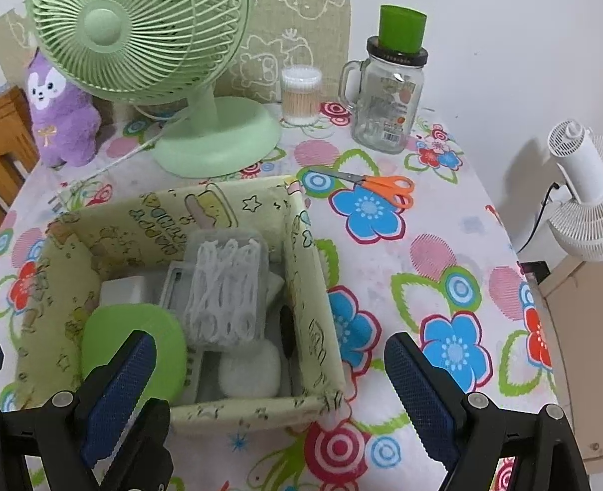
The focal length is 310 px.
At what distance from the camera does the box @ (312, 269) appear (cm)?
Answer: 17.3 centimetres.
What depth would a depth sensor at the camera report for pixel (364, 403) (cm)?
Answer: 21.3 centimetres.
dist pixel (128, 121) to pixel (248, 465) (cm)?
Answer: 51.7 centimetres.
